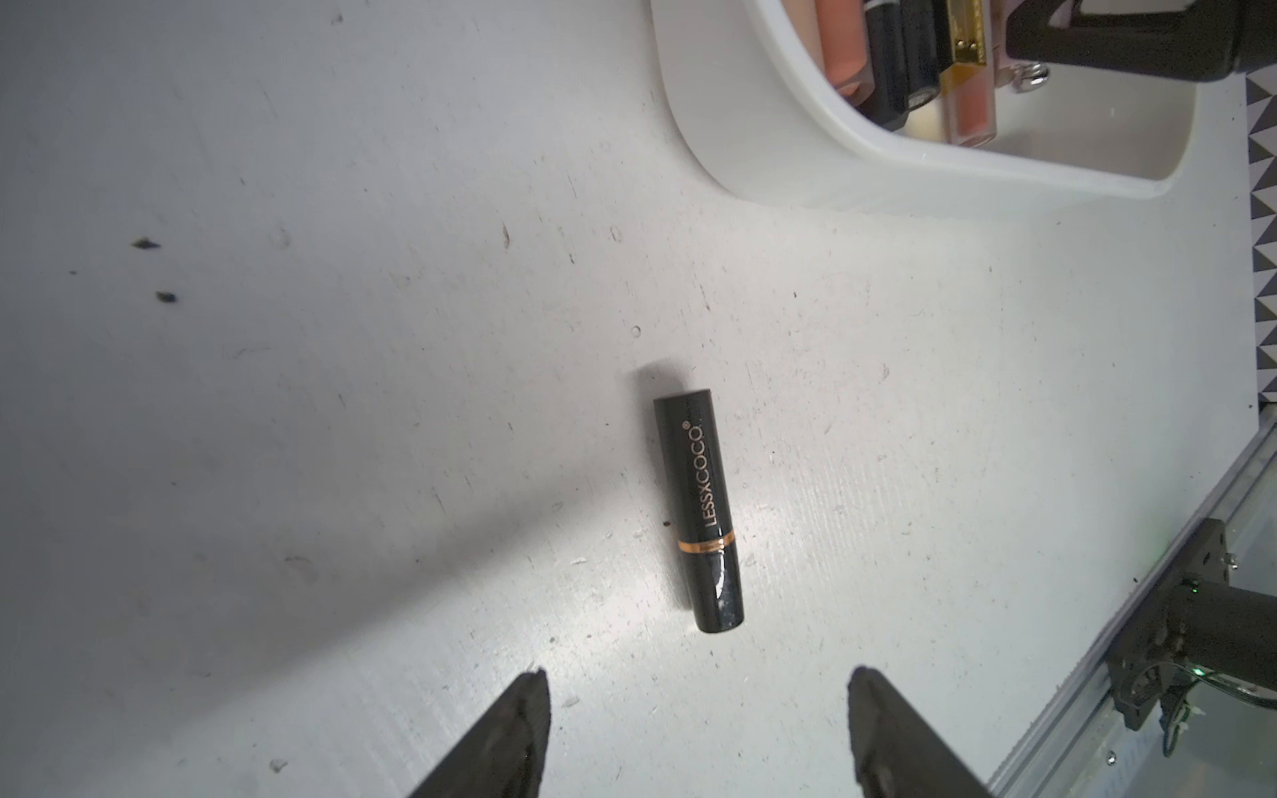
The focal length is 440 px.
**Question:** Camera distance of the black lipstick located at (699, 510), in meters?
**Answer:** Around 0.150 m.

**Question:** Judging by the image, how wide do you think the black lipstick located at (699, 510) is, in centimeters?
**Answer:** About 2.0 cm.

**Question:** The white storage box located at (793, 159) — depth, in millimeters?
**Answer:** Estimated at 128 mm.

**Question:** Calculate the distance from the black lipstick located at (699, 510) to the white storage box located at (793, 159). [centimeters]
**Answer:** About 10.4 cm apart.

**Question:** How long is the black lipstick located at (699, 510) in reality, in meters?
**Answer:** Looks like 0.079 m.

